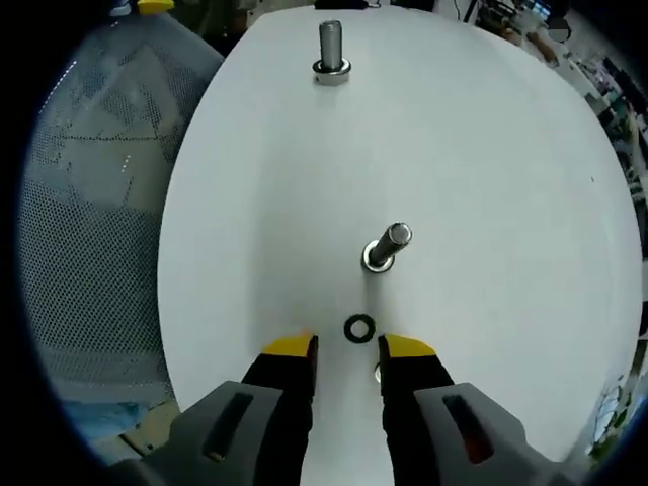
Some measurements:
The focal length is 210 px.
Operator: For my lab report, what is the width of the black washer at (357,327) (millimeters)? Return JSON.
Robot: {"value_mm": 21}
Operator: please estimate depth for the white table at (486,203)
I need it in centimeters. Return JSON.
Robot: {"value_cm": 15}
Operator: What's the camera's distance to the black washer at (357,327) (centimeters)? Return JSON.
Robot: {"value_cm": 13}
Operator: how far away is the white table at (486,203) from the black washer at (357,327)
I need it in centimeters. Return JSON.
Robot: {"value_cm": 15}
